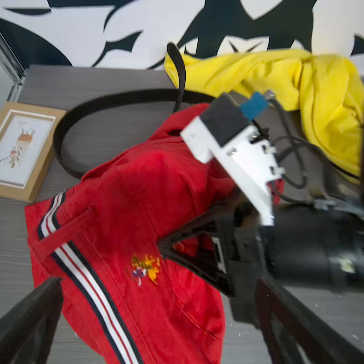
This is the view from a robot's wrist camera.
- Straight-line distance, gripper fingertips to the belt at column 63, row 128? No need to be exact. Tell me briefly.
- 0.43 m from the fingertips.
